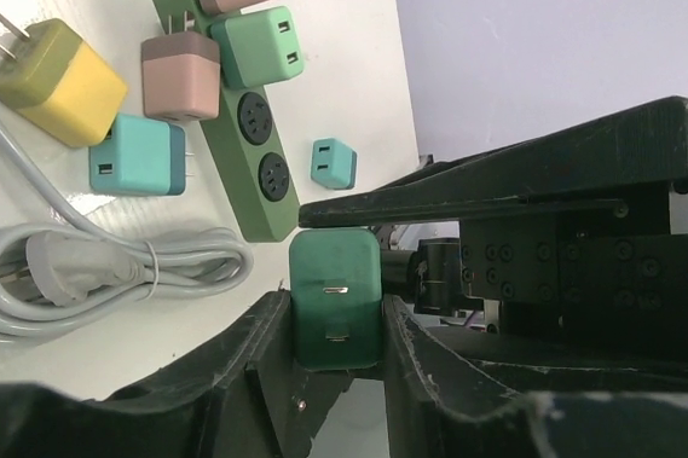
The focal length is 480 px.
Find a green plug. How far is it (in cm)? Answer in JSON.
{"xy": [335, 271], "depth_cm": 13.3}
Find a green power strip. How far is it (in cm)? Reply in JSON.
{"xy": [220, 99], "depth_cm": 30.4}
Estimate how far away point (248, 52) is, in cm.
28.1
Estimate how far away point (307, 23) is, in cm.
44.0
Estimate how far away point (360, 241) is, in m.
0.134
